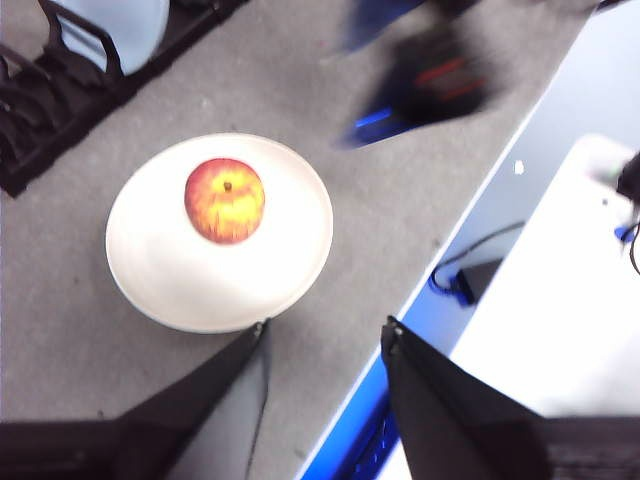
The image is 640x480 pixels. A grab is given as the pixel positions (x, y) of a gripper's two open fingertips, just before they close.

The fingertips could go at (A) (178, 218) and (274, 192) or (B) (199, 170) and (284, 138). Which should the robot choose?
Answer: A

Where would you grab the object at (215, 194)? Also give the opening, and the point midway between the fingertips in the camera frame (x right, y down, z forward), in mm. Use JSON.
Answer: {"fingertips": [[178, 221], [273, 187]], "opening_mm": 90, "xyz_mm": [-91, -33, 414]}

